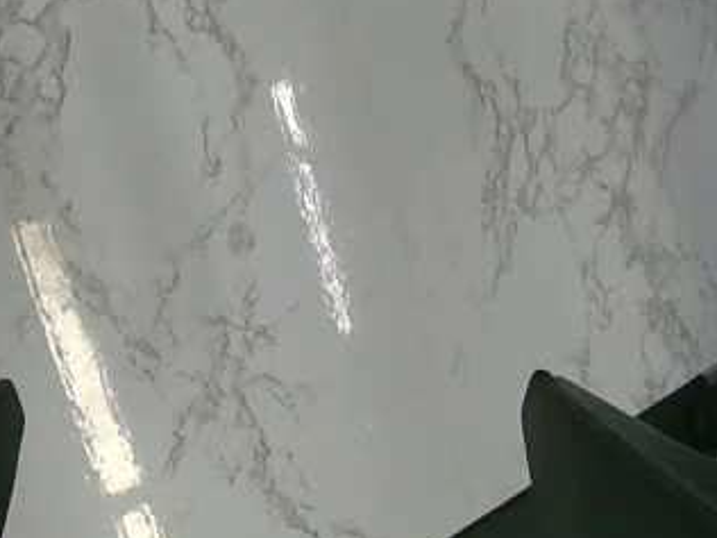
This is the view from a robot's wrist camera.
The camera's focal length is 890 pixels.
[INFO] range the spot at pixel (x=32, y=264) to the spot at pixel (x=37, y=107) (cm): 5.5
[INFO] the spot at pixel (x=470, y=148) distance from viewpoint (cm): 42.7
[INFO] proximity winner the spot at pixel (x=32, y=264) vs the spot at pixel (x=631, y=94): spot at pixel (x=32, y=264)
